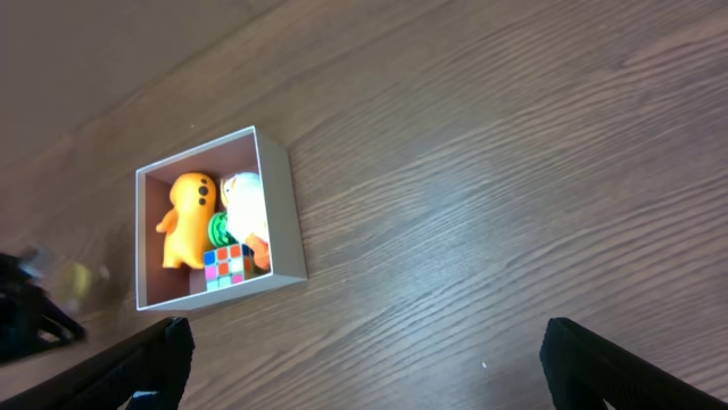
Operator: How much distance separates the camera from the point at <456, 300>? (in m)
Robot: 0.43m
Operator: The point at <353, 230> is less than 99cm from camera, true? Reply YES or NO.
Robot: YES
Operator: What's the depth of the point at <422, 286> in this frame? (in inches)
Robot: 17in
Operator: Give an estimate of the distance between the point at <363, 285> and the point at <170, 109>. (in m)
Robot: 0.47m
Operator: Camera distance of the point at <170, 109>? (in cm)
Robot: 65cm
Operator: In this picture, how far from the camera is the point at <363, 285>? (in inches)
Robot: 18in
